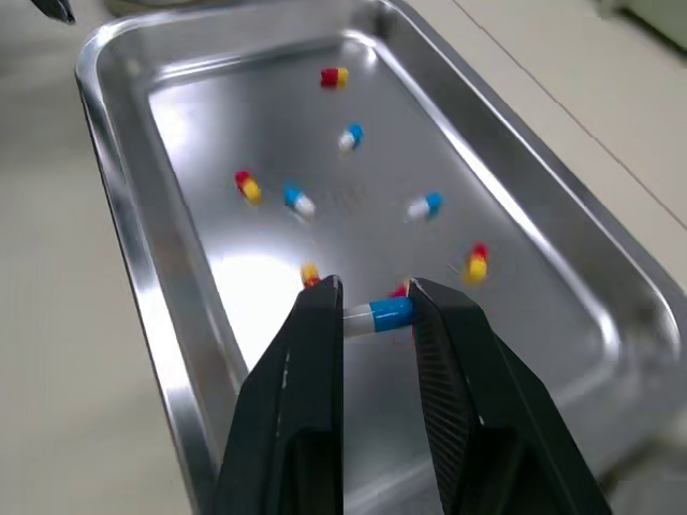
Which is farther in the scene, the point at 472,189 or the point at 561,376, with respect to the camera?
the point at 472,189

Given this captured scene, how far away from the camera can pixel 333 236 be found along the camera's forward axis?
21.7cm

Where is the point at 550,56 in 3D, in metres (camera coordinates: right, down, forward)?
(0.168, -0.165, 0.336)

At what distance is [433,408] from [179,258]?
0.15 meters

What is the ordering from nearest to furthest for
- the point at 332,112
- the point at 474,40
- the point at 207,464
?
the point at 207,464
the point at 332,112
the point at 474,40

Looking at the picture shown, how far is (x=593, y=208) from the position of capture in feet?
0.69

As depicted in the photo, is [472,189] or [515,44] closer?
[472,189]

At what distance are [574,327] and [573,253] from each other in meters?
0.04

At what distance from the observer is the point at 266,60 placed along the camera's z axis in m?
0.28

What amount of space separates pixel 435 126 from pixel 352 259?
11.9 cm

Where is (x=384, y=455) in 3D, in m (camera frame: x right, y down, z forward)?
(0.016, 0.078, 0.164)

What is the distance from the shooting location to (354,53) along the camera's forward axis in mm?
295

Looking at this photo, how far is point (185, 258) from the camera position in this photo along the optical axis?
0.19 m

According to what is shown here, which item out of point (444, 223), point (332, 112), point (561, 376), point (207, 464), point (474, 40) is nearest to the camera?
point (207, 464)

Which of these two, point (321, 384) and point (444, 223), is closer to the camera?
point (321, 384)

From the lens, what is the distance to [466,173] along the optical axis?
25.2 centimetres

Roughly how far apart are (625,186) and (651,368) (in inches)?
5.34

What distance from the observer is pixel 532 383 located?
65 mm

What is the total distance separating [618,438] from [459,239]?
0.368ft

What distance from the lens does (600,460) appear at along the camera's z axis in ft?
0.50

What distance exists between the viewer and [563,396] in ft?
0.61

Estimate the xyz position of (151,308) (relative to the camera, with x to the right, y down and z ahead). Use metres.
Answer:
(-0.074, 0.019, 0.161)
